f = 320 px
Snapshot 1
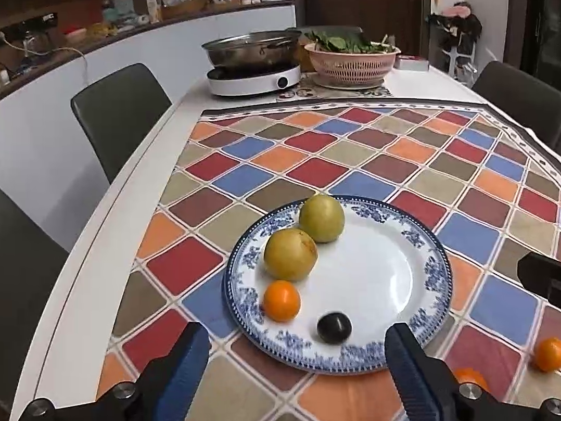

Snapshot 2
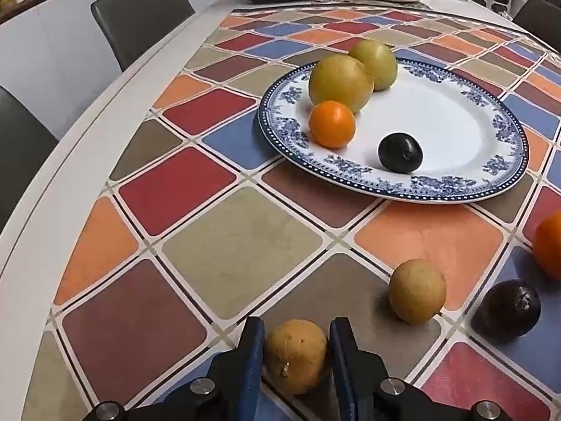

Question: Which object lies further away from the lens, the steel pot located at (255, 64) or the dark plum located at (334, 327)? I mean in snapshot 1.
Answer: The steel pot is further.

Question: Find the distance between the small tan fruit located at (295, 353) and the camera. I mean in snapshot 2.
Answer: 10.5 cm or so.

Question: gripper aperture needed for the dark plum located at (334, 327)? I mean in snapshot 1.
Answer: It's about 2.7 cm across.

